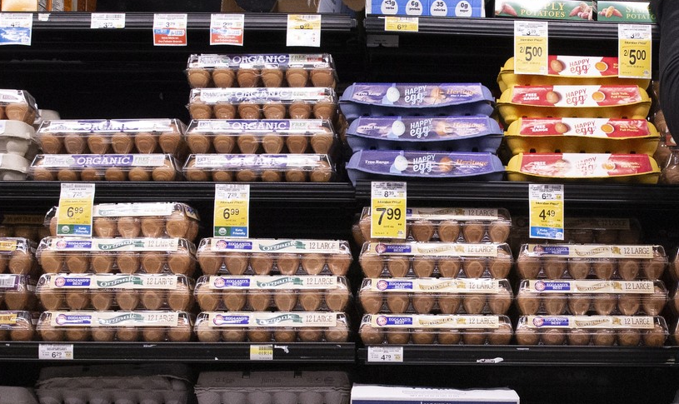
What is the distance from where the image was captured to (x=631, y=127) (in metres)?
2.58

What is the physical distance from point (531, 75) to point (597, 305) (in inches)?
29.4

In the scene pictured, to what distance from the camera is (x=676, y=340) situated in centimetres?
248

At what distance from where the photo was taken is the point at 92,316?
2680 mm

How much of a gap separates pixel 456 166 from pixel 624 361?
0.77 meters

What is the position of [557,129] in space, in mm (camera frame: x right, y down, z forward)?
(672, -226, 2623)

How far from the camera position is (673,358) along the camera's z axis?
2439mm

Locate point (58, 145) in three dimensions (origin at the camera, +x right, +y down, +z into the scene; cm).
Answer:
(-88, -17, 290)

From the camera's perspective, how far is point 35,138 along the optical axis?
2.97 metres

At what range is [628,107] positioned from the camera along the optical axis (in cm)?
264

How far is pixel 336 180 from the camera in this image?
2.81 meters

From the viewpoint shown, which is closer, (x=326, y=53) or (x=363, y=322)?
(x=363, y=322)

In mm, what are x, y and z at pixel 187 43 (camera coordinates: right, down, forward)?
(-472, -496, 2871)

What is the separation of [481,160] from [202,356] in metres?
1.01

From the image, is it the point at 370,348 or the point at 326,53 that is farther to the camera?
the point at 326,53

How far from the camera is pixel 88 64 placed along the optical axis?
335cm

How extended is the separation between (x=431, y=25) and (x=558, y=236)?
75 cm

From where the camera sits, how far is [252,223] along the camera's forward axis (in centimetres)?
324

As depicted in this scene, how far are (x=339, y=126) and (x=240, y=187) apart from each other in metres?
0.44

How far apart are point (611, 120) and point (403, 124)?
0.65 m
